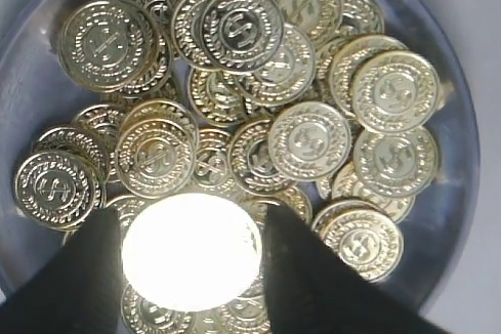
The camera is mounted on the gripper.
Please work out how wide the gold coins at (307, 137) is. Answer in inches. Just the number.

1.4

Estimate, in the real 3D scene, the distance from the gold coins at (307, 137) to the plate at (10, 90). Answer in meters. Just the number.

0.123

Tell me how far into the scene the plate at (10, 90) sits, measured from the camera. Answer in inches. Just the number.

8.1

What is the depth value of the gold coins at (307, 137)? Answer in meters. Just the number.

0.210

